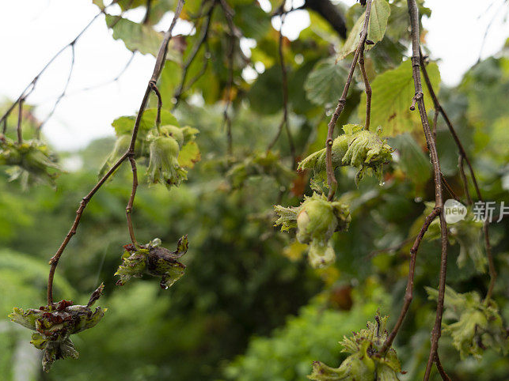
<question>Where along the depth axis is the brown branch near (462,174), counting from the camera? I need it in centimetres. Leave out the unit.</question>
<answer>35.5</answer>
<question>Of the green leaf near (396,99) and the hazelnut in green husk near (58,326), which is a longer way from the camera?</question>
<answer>green leaf</answer>
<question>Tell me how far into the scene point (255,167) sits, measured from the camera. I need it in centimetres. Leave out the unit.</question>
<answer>46.2</answer>
